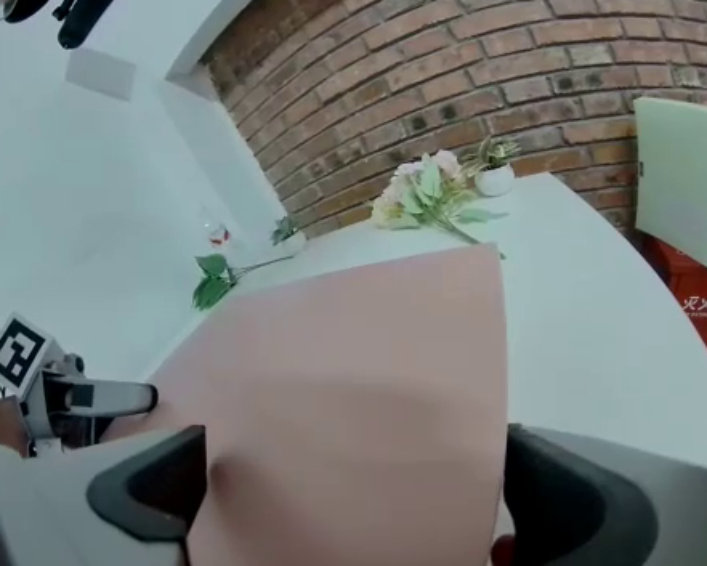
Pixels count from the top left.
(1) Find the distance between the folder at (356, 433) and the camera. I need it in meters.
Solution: about 0.082 m
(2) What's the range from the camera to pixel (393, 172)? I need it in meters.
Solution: about 0.655 m
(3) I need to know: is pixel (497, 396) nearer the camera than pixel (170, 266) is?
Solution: yes
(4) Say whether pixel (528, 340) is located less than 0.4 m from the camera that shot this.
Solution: yes
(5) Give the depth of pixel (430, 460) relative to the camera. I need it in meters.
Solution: about 0.064 m
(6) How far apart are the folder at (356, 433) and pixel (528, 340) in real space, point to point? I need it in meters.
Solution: about 0.136 m
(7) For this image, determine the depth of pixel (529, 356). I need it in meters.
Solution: about 0.134 m
